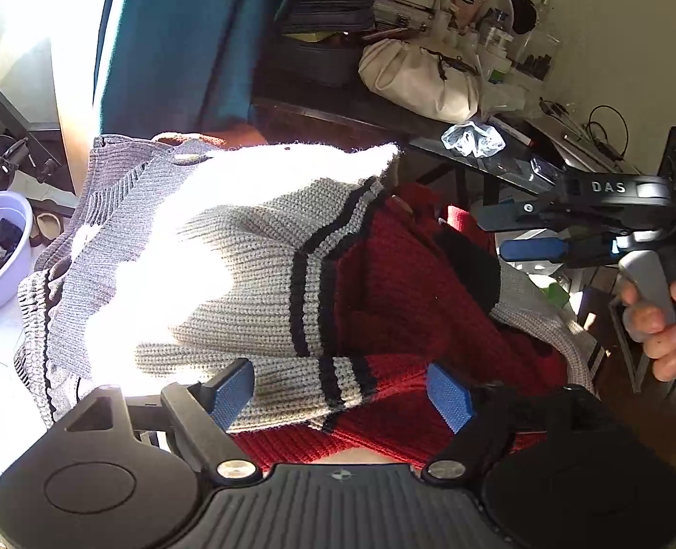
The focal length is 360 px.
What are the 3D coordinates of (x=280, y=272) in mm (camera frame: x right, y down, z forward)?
(-29, -1, 181)

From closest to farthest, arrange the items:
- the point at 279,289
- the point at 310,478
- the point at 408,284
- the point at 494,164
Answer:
the point at 310,478, the point at 279,289, the point at 408,284, the point at 494,164

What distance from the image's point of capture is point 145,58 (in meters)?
0.32

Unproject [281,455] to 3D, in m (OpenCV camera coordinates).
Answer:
(-0.033, 0.105, 0.189)

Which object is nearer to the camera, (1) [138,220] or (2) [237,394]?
(2) [237,394]

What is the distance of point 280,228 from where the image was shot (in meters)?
0.21

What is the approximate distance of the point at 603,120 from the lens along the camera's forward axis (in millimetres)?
909

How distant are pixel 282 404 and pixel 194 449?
7.8cm

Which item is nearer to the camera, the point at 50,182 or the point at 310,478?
the point at 310,478

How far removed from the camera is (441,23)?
647mm

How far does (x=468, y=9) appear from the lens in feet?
2.28

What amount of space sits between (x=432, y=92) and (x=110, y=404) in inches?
22.32

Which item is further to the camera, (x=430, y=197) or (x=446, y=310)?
(x=430, y=197)

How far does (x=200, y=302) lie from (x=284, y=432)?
8.6 centimetres

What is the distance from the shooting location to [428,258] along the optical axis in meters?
0.25

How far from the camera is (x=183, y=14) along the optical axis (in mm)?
293

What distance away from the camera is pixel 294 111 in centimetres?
48.9

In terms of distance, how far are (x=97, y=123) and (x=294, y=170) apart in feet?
1.09

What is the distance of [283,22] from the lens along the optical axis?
1.450 feet

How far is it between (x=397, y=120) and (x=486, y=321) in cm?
38.9

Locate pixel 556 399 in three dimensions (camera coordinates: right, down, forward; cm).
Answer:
(6.1, 3.5, 8.4)

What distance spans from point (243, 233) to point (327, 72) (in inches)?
17.59

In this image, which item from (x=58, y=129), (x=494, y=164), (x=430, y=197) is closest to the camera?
(x=430, y=197)
